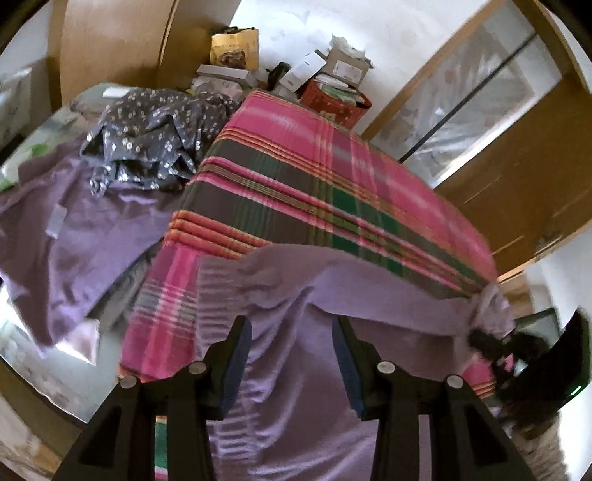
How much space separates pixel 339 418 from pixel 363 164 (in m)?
0.347

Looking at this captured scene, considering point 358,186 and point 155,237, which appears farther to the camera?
point 358,186

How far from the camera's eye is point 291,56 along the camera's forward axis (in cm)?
94.6

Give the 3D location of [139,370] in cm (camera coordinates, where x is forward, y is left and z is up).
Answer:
(11.4, 10.2, -8.2)

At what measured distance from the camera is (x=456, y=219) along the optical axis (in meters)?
0.487

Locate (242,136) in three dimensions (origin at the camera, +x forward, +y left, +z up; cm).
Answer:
(26.1, 6.3, 12.5)

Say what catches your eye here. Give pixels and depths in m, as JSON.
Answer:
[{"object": "plaid bedspread", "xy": [295, 180], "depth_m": 0.263}, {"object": "red basket", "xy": [332, 102], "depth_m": 0.896}, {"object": "lilac garment", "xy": [295, 394], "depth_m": 0.141}]

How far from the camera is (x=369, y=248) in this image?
26.5 centimetres

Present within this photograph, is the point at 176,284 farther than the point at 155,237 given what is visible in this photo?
No

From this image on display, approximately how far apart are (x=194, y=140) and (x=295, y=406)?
321mm

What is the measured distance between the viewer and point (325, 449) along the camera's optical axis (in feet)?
0.404

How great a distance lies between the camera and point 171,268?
0.157 metres

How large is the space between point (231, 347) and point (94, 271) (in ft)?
0.720

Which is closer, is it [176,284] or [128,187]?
[176,284]

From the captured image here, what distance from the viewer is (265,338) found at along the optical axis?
0.145m

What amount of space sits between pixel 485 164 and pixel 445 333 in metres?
1.660

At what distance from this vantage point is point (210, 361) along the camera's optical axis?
0.251ft

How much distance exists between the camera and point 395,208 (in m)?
0.343
